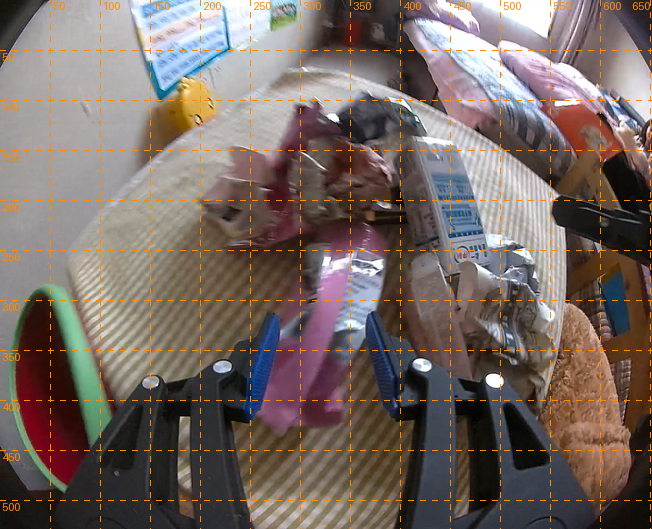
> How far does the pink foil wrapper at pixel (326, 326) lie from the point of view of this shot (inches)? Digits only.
4.9
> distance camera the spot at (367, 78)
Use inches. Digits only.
51.7
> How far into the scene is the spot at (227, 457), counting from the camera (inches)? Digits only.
1.6
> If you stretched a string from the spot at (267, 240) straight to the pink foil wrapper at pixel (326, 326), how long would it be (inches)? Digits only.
3.8
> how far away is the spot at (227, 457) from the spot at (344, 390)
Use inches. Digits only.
5.1
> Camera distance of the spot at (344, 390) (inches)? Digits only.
6.2
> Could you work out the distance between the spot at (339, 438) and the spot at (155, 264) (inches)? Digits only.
8.2
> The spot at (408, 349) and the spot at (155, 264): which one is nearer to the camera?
spot at (408, 349)
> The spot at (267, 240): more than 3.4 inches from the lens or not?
Yes.
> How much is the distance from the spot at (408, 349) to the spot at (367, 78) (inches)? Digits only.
68.0
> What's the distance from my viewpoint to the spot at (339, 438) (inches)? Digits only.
5.5
